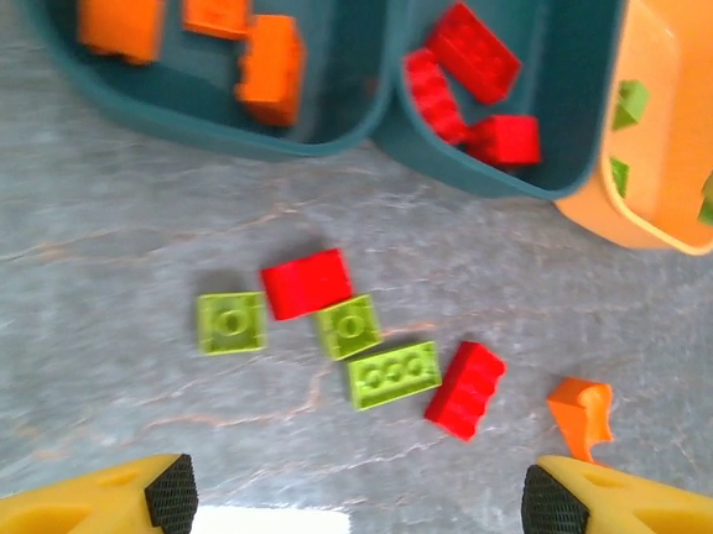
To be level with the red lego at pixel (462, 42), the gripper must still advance 30.0 cm.
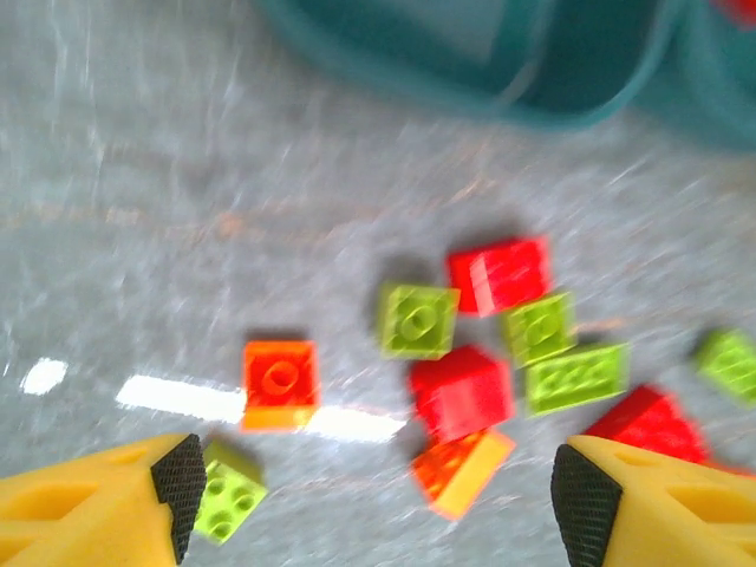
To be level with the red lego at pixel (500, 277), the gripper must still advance 14.2 cm.
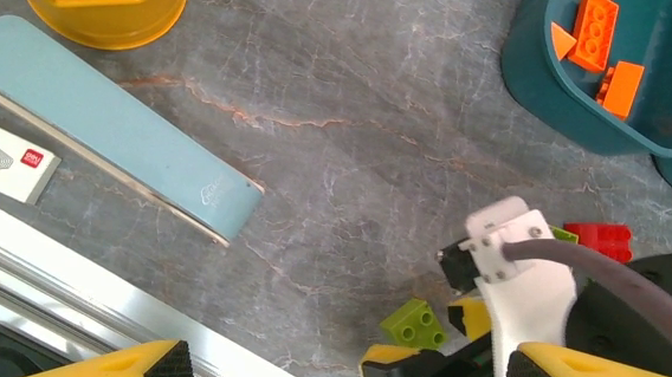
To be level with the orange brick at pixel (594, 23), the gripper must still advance 33.9 cm.
